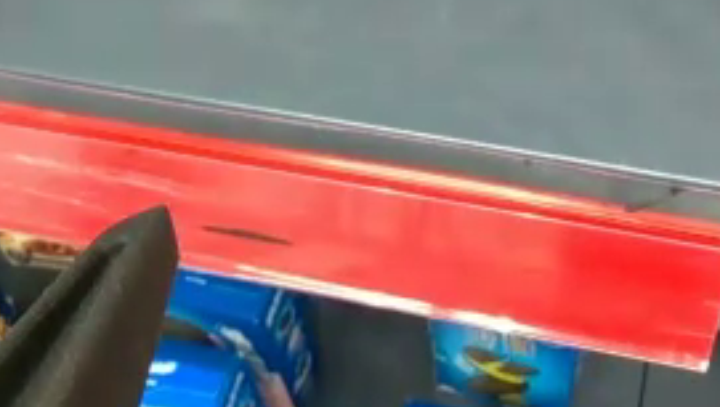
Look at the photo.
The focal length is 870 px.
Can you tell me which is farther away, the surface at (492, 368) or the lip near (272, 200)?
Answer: The surface at (492, 368).
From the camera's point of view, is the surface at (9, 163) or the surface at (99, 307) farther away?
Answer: The surface at (9, 163).
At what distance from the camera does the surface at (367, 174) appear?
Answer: 21.9cm.
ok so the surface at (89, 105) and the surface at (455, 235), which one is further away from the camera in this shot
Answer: The surface at (89, 105).
